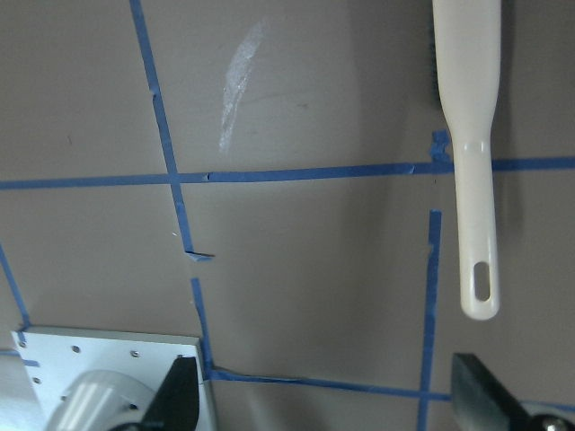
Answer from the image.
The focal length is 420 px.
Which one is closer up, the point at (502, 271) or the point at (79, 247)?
point at (502, 271)

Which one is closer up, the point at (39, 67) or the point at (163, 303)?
point at (39, 67)

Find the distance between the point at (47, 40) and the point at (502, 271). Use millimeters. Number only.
456

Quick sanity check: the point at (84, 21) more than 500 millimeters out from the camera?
no

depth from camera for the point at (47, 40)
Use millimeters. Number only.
372

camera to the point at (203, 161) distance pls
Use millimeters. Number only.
388

